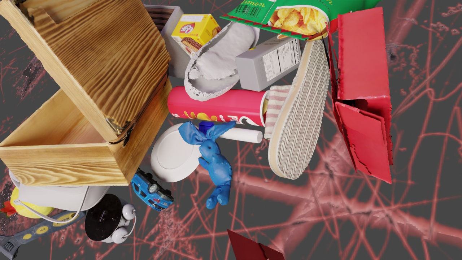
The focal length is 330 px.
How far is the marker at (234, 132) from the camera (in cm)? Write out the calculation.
Edge pixels: (198, 126), (262, 138)
Real size parallel to the image plane ~ 12.7 cm
Apparent size = sqrt((262 - 198)**2 + (138 - 126)**2) = 65 px
Distance = focal length * real size / apparent size = 330 * 12.7 / 65 = 64.5 cm
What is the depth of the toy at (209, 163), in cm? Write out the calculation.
Edge pixels: (213, 125), (212, 208)
Real size parallel to the image plane ~ 15.1 cm
Apparent size = sqrt((213 - 212)**2 + (208 - 125)**2) = 83 px
Distance = focal length * real size / apparent size = 330 * 15.1 / 83 = 60.0 cm
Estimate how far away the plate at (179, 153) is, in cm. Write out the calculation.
Edge pixels: (156, 175), (198, 145)
Real size parallel to the image plane ~ 10.9 cm
Apparent size = sqrt((198 - 156)**2 + (175 - 145)**2) = 52 px
Distance = focal length * real size / apparent size = 330 * 10.9 / 52 = 69.2 cm
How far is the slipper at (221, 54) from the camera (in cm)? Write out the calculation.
Edge pixels: (237, 22), (199, 100)
Real size parallel to the image plane ~ 17.4 cm
Apparent size = sqrt((237 - 199)**2 + (100 - 22)**2) = 87 px
Distance = focal length * real size / apparent size = 330 * 17.4 / 87 = 66.0 cm
